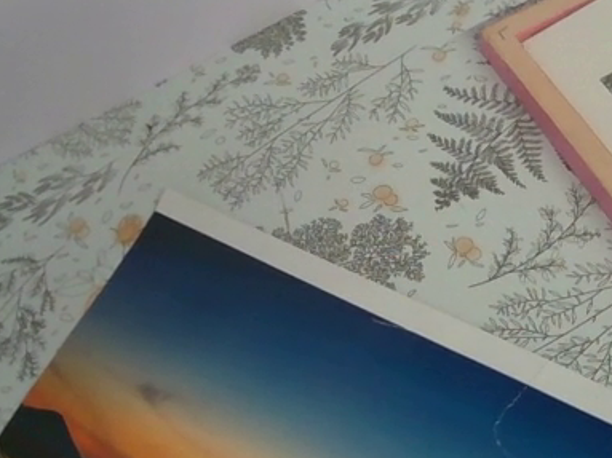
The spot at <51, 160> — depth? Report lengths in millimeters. 487 millimeters
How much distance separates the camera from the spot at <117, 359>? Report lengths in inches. 15.9 inches
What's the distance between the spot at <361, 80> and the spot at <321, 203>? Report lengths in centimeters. 9.5 centimeters
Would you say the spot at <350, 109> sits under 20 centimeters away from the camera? No
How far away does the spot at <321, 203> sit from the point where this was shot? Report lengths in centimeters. 42.5 centimeters
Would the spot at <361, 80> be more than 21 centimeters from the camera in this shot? Yes
